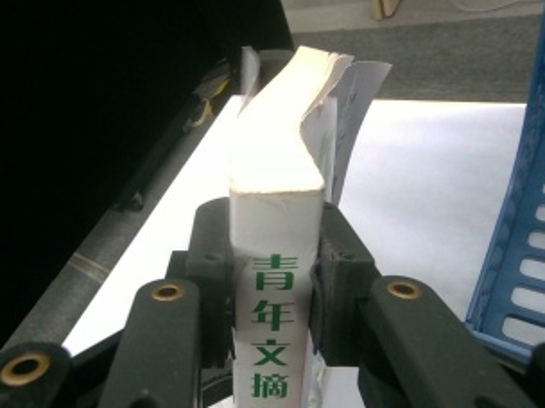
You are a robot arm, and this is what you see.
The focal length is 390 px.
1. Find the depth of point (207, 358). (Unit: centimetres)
About 7.8 cm.
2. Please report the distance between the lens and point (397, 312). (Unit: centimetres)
About 6.5 cm.
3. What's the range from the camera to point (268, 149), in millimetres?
About 89 mm.
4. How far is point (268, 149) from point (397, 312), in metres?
About 0.043 m.
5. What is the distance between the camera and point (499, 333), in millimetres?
About 281 mm.
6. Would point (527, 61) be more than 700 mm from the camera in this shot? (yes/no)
Yes.
